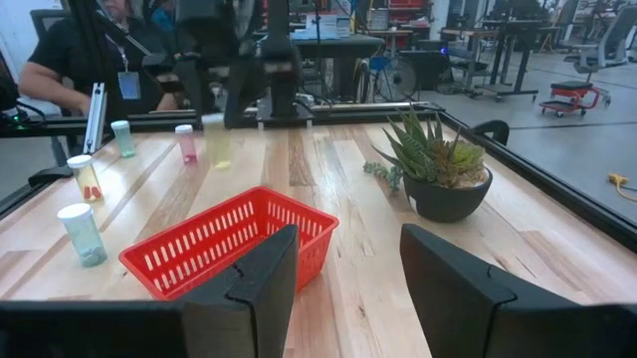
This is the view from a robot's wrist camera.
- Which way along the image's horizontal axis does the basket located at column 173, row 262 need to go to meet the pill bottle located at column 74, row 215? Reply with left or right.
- Left
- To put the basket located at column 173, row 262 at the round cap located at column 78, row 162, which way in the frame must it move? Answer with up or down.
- Up
